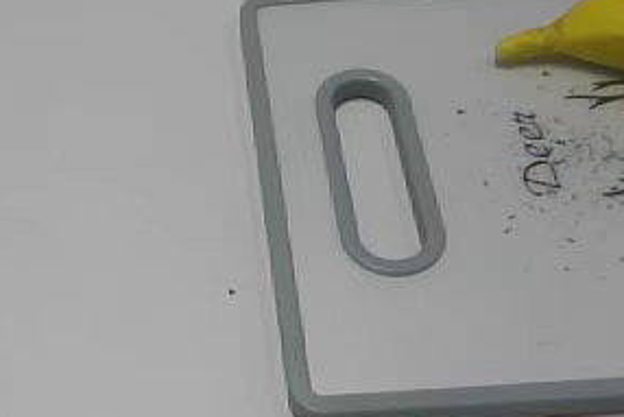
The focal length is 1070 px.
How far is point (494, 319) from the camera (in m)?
0.390
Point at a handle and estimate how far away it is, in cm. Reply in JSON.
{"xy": [374, 86], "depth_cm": 46.9}
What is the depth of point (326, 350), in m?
0.388
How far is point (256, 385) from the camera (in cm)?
38.5
